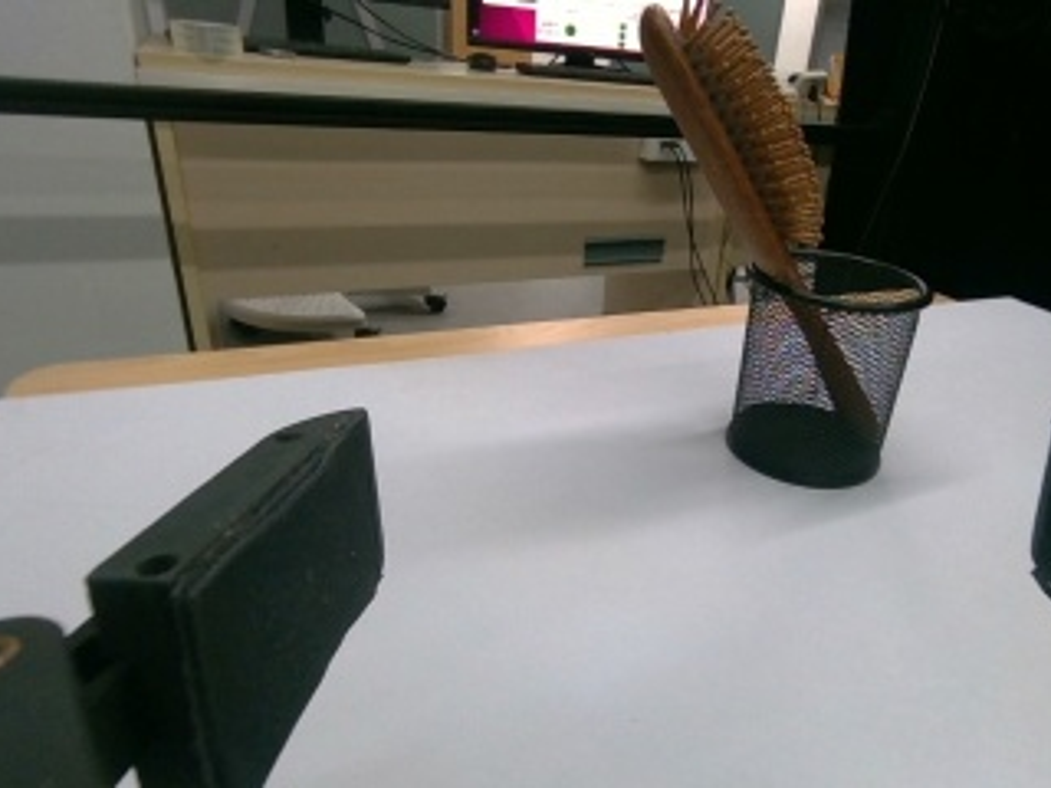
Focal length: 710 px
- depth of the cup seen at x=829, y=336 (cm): 31.7
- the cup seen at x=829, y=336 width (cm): 7.4
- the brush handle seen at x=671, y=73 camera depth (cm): 27.5
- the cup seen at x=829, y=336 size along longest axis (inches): 4.9
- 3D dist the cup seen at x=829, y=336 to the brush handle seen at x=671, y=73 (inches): 5.1
